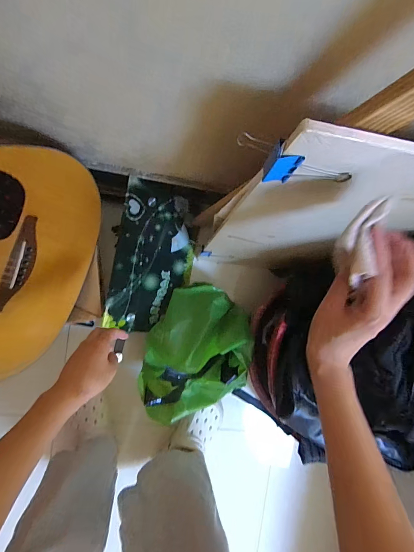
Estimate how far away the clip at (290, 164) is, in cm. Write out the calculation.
Opposite edges: (237, 139), (351, 177)
True size ~ 11.9 cm
Apparent size = sqrt((351 - 237)**2 + (177 - 139)**2) = 120 px
Focal length ~ 300 px
Depth = focal length * true size / apparent size = 300 * 11.9 / 120 = 29.8 cm
